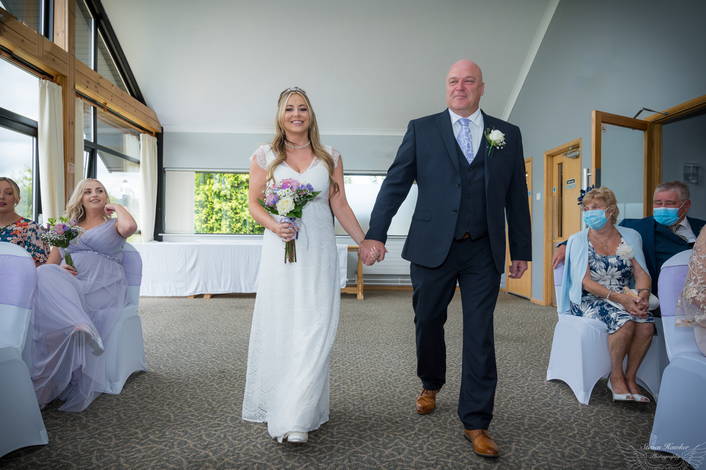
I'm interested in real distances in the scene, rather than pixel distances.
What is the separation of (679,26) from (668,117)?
73cm

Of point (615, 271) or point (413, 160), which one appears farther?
point (615, 271)

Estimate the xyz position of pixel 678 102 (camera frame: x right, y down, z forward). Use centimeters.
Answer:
(273, -111, 380)

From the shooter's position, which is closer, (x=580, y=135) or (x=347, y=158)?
(x=580, y=135)

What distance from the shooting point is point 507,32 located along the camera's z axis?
6.40 meters

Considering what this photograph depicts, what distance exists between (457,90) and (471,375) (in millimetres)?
1206

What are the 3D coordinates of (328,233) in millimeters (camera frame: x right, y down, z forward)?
(-110, -9, 2036)

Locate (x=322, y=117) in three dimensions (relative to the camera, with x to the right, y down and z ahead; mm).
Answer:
(-536, -2071, 7896)

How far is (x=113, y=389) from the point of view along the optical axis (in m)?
2.54

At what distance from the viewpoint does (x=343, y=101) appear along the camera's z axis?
7.62m

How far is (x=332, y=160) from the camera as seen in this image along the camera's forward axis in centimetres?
211

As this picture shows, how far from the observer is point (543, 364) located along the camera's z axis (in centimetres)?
320

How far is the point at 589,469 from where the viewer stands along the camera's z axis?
174 centimetres

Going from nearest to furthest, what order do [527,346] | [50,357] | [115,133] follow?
[50,357]
[527,346]
[115,133]

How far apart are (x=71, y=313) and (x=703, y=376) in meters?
2.85

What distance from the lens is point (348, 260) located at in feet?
24.9

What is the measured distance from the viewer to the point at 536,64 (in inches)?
257

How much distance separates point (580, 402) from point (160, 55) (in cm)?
715

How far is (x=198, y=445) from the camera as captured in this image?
1914mm

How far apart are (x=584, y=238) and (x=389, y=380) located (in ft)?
4.85

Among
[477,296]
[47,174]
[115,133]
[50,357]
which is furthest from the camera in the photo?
[115,133]

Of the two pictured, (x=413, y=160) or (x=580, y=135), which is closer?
(x=413, y=160)

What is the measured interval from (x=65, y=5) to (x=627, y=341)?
6.72 meters
